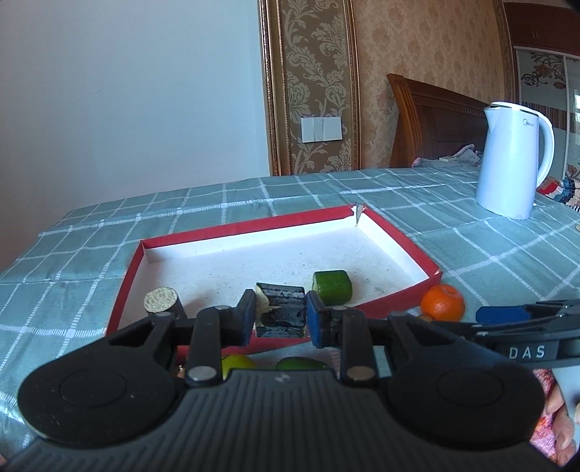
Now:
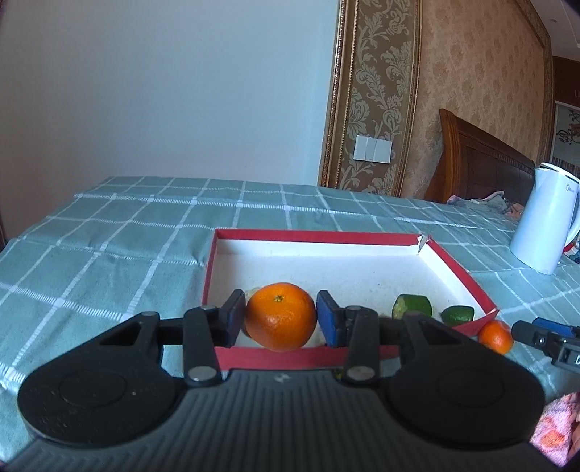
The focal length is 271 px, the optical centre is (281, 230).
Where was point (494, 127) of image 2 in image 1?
[452, 82]
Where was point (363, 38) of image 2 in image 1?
[290, 21]
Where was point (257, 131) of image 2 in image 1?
[200, 136]
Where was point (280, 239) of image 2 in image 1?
[201, 238]
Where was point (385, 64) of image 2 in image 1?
[318, 41]
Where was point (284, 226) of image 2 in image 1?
[217, 224]
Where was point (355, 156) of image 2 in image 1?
[304, 139]
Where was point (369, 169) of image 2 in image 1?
[321, 148]
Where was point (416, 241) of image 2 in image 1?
[351, 212]
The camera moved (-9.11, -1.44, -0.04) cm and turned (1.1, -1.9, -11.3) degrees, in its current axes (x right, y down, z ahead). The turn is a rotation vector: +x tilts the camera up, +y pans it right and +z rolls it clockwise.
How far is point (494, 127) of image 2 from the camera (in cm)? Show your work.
In image 1: (452, 82)
Lens distortion: too large to triangulate
Depth ≈ 121.2 cm
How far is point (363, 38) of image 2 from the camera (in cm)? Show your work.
In image 1: (290, 21)
Lens distortion: too large to triangulate
Depth ≈ 70.9 cm
